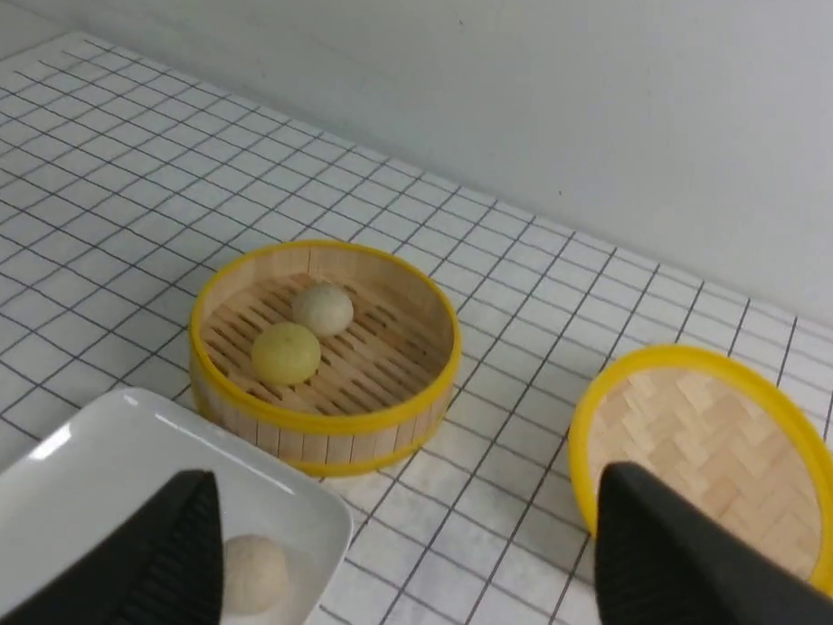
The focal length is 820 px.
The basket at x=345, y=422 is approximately 22.6 centimetres in width.
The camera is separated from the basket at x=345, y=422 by 59.6 centimetres.
